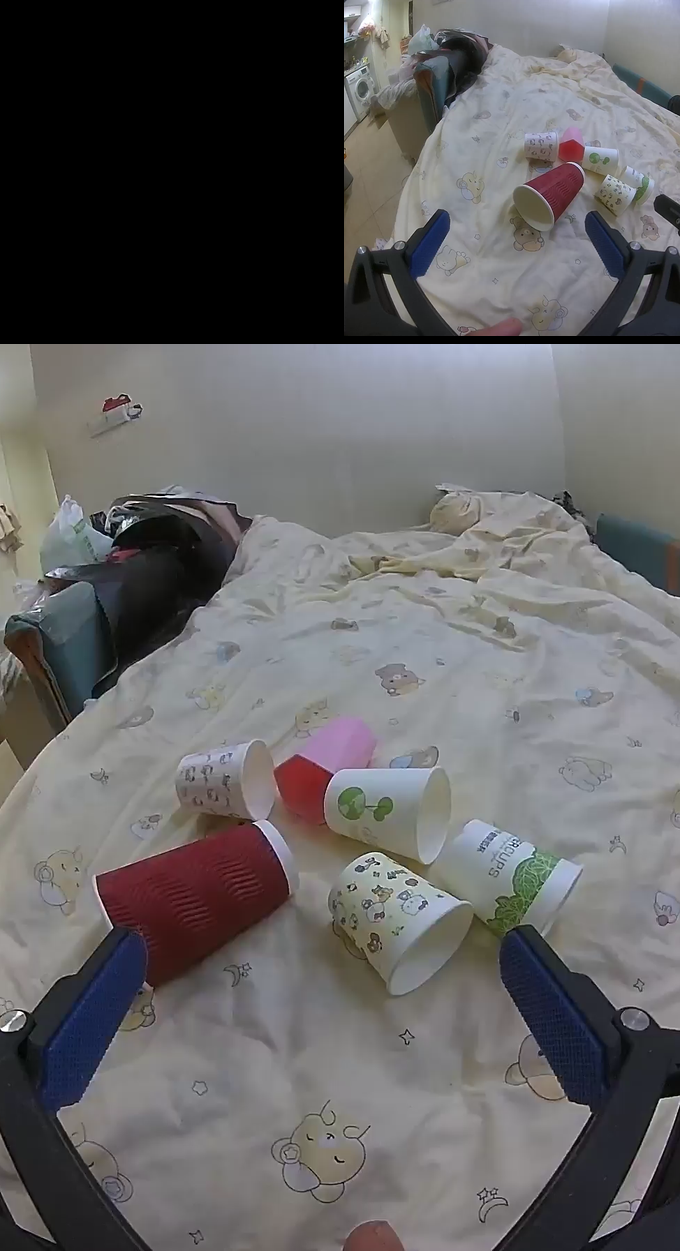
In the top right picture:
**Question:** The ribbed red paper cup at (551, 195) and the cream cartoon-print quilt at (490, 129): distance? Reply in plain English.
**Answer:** 25.6 centimeters or so.

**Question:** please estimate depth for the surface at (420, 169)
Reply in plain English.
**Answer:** I'd say 26.9 centimeters.

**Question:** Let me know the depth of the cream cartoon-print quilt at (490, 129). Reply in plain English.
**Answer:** 40.4 centimeters, roughly.

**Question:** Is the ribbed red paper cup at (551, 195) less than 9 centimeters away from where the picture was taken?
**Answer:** No.

